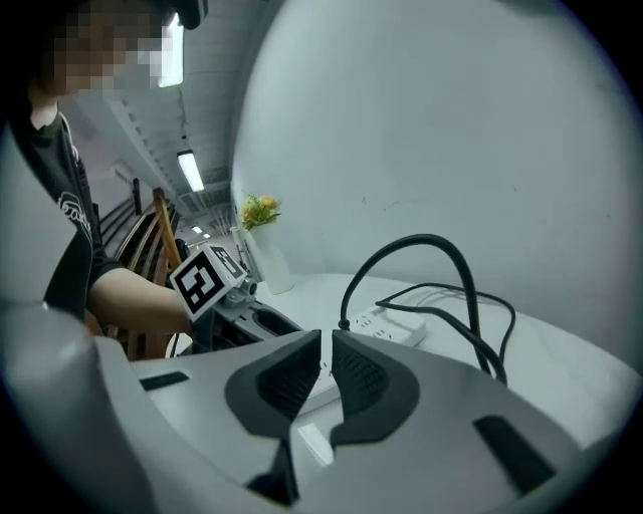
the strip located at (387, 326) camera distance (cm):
18.8
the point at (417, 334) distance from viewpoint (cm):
16.8
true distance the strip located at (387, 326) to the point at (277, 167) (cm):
87.4
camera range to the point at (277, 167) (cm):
74.2
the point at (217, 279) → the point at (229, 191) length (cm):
398.6
